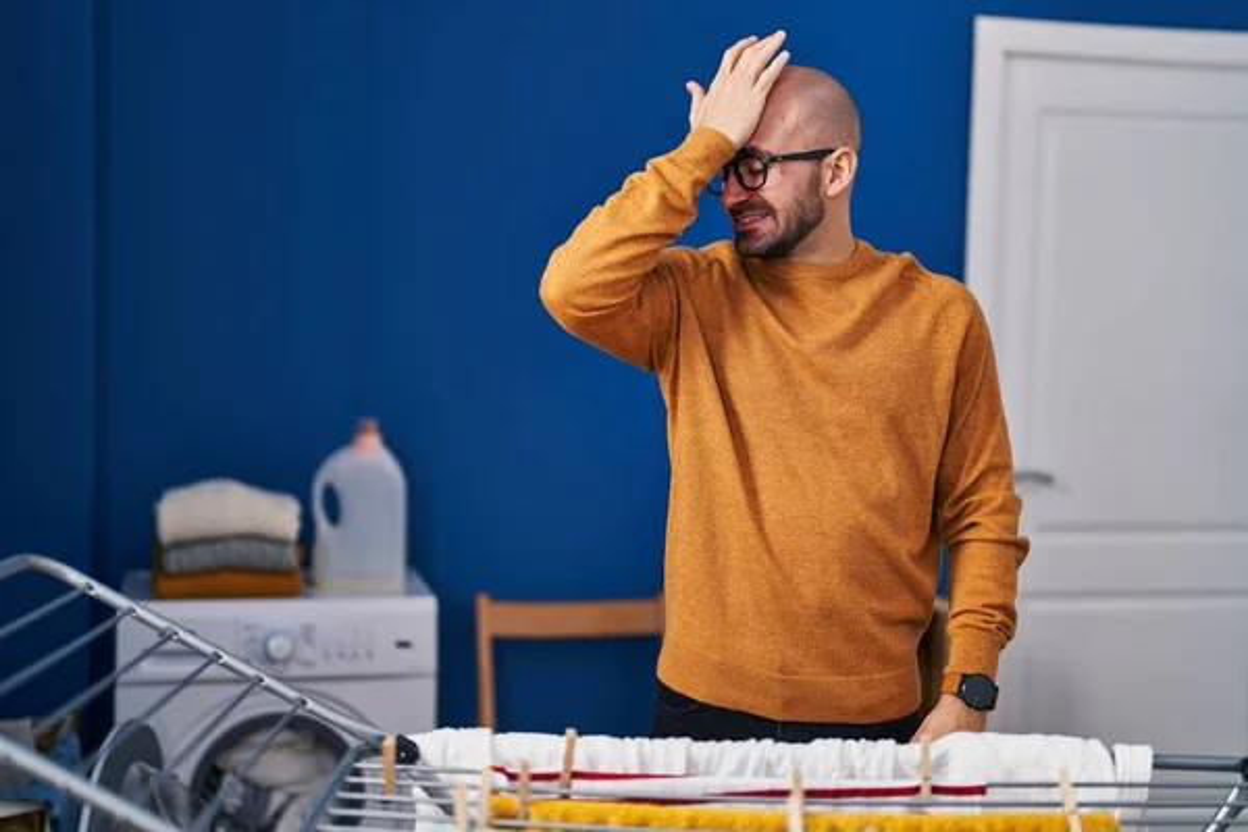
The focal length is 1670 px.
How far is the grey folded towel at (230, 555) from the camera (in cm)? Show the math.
Edges: (160, 555), (298, 552)
True span ≈ 26.4 cm
Apparent span = √((298 - 160)² + (555 - 552)²) = 138 px
Depth = focal length · true span / apparent span = 1670 · 26.4 / 138 = 319.5 cm
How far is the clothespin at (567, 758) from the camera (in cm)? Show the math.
Edges: (572, 728), (565, 790)
True span ≈ 5.4 cm
Apparent span = √((572 - 565)² + (790 - 728)²) = 62 px
Depth = focal length · true span / apparent span = 1670 · 5.4 / 62 = 145.5 cm
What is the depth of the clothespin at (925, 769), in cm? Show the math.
Edges: (925, 740), (925, 798)
True span ≈ 5.2 cm
Apparent span = 798 - 740 = 58 px
Depth = focal length · true span / apparent span = 1670 · 5.2 / 58 = 149.7 cm
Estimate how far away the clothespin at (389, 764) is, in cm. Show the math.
Edges: (388, 734), (388, 796)
True span ≈ 5.3 cm
Apparent span = 796 - 734 = 62 px
Depth = focal length · true span / apparent span = 1670 · 5.3 / 62 = 142.8 cm
